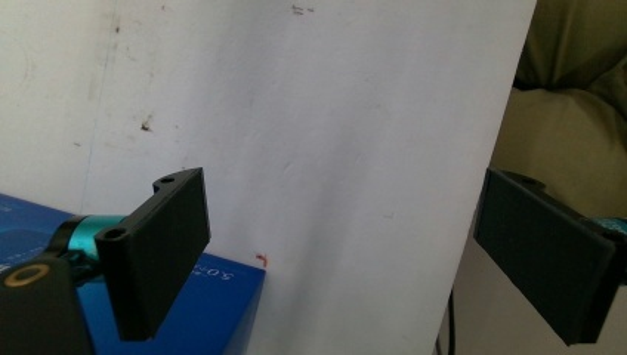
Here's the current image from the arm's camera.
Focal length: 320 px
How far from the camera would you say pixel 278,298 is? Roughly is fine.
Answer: Roughly 0.25 meters.
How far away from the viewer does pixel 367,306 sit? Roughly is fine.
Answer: Roughly 0.24 meters.
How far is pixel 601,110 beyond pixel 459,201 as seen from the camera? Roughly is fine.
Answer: Roughly 0.11 meters.
